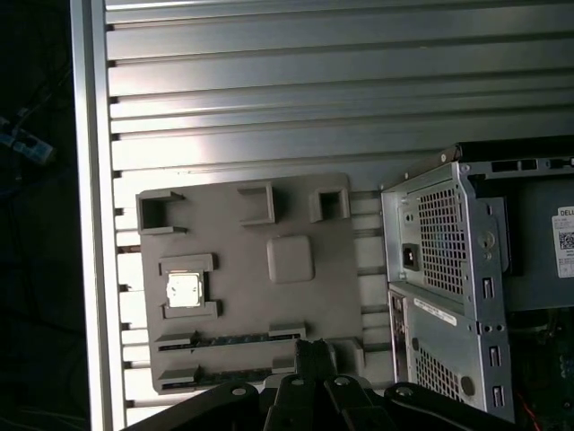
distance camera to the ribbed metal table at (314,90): 0.377 metres.
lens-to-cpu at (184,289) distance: 0.350 metres.
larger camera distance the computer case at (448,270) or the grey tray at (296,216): The grey tray.
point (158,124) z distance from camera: 0.376 metres.
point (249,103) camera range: 0.377 metres.
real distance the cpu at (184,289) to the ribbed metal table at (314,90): 0.246 metres.
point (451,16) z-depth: 0.379 metres.
